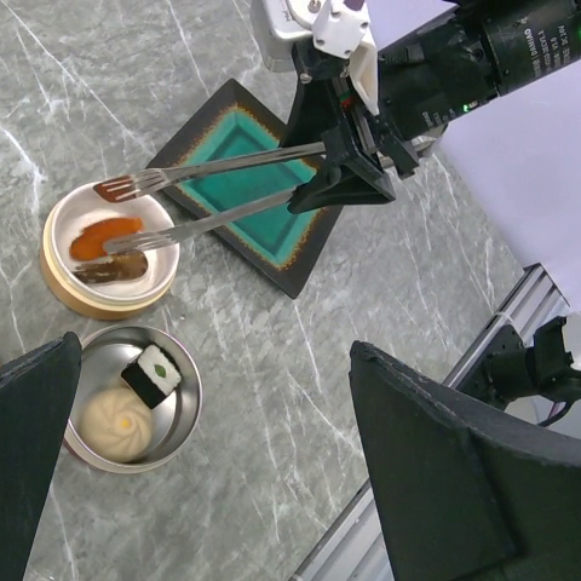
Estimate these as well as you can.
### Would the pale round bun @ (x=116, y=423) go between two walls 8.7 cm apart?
yes

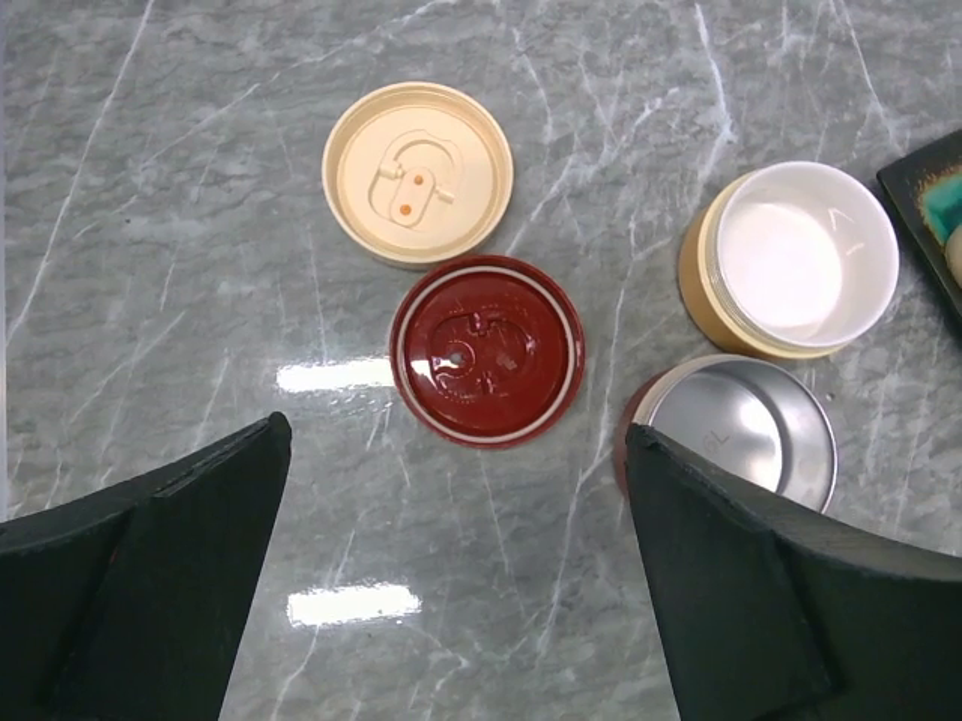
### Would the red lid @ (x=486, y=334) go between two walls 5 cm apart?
no

